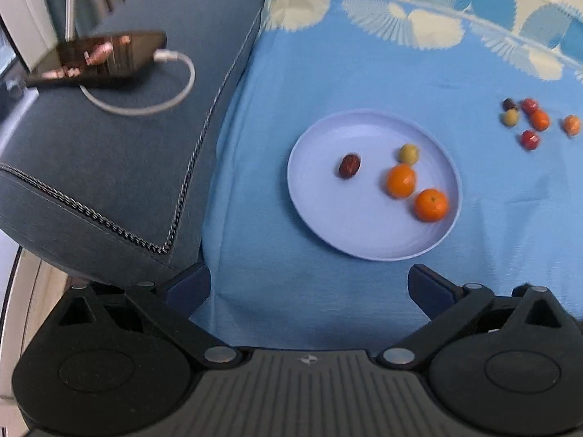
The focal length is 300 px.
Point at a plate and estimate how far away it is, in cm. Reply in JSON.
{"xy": [353, 213], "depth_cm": 33.0}
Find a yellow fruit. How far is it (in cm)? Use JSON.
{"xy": [410, 154], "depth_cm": 35.4}
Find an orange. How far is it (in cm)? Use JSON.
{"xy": [432, 204], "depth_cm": 30.9}
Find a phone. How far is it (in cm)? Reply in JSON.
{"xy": [106, 58], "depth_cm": 21.6}
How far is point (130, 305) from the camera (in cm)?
7.9
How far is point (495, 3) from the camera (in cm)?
51.8
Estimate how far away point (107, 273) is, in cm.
18.6
